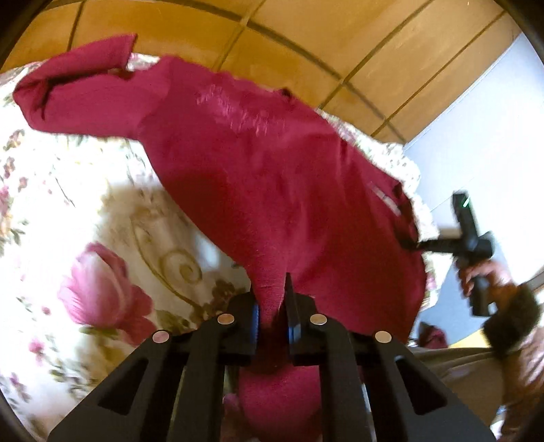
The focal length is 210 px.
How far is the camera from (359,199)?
11.11 inches

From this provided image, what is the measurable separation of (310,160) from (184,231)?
18.5 cm

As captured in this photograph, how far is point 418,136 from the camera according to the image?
1024 mm

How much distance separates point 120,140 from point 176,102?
0.08 m

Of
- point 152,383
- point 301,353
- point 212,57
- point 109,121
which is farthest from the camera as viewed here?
point 212,57

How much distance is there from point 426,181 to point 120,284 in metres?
1.43

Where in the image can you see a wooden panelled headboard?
(306, 43)

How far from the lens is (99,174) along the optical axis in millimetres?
132

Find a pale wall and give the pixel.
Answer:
(484, 129)

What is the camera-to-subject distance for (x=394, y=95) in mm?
671

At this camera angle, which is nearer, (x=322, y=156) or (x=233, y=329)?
(x=233, y=329)

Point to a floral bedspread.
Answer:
(67,211)

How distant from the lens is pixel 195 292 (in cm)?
13.7

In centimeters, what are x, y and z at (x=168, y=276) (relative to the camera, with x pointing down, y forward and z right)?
(3.9, 13.3, -7.3)

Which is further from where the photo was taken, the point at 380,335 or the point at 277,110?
the point at 277,110

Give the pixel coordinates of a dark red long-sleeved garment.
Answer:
[258,170]

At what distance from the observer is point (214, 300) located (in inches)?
5.55

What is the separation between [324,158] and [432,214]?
116.2cm

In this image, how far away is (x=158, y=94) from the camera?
0.19 meters

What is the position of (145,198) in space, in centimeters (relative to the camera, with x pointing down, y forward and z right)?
(-1.9, 15.0, -10.3)

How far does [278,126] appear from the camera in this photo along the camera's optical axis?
26.8cm
